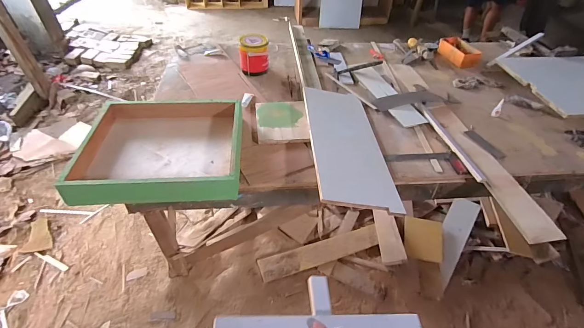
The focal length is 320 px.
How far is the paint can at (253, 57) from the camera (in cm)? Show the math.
Edges: (253, 33), (253, 75)
Actual span ≈ 22.1 cm
Span in the image = 75 − 33 = 42 px
Depth = focal length × actual span / span in the image = 320 × 22.1 / 42 = 168.4 cm
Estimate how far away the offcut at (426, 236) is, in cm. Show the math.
Edges: (423, 218), (423, 260)
Actual span ≈ 23.7 cm
Span in the image = 260 − 218 = 42 px
Depth = focal length × actual span / span in the image = 320 × 23.7 / 42 = 180.6 cm
